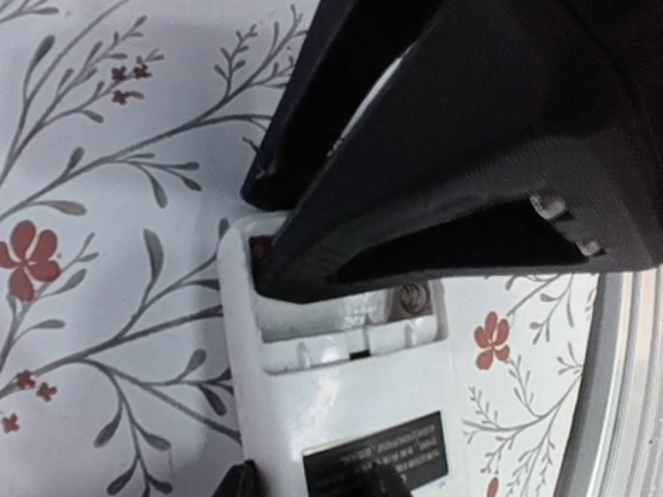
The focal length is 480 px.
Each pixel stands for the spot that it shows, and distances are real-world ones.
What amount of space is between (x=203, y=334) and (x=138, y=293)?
1.7 centimetres

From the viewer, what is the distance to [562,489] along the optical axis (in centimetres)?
16.2

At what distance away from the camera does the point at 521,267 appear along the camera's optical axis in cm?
8.2

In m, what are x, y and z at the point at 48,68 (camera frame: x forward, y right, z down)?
(0.092, -0.064, -0.041)

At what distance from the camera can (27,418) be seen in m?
0.080

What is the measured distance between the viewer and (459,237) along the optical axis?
0.086 metres

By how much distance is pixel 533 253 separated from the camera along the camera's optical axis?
8.2cm

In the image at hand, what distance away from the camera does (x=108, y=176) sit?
97mm

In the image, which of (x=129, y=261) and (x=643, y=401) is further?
(x=643, y=401)

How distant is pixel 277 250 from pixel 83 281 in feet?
0.137

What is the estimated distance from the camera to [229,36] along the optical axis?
0.117 meters

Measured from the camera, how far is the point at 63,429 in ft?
0.274

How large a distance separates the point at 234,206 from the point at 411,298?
0.156 ft

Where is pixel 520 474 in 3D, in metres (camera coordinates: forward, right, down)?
(0.145, 0.065, 0.077)

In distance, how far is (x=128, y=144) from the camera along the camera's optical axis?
0.328ft

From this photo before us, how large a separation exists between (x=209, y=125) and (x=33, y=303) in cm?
5.7

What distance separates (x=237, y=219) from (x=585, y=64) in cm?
8.7

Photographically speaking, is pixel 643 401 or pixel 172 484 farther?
pixel 643 401

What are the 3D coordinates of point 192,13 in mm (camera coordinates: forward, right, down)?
(113, -36, -61)

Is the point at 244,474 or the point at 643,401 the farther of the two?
the point at 643,401

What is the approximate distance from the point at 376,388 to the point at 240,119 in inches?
2.80
